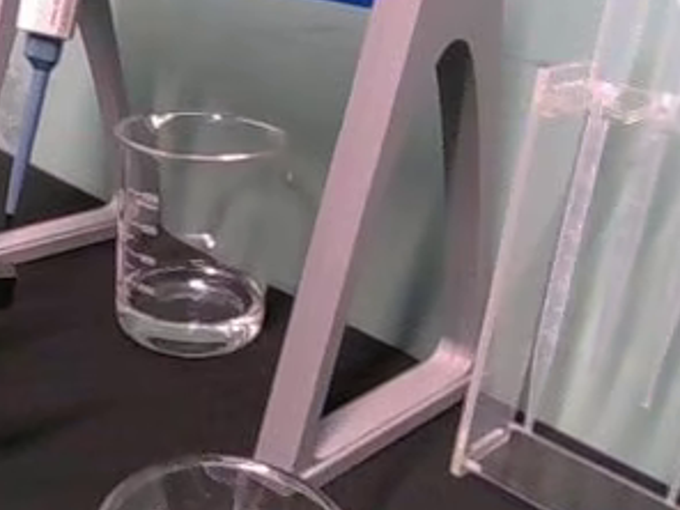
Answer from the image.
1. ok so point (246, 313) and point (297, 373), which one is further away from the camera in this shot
point (246, 313)
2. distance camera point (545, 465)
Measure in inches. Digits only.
17.0
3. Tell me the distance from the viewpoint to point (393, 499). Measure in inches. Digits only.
15.8
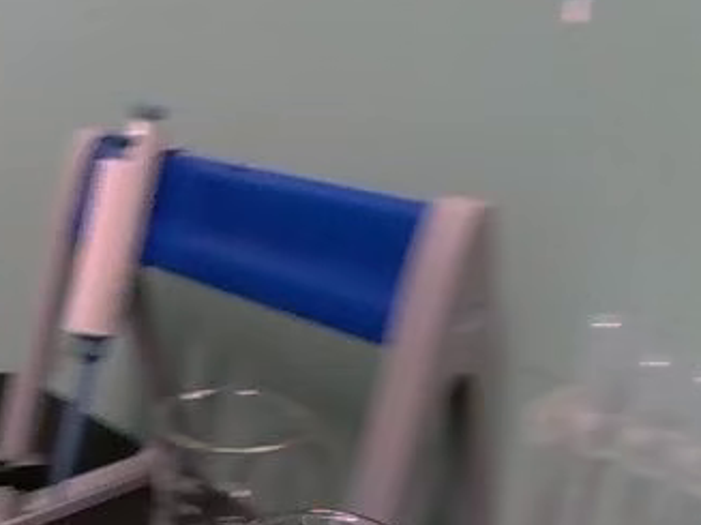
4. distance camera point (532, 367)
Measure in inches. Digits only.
18.1
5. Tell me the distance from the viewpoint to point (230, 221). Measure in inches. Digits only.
17.8
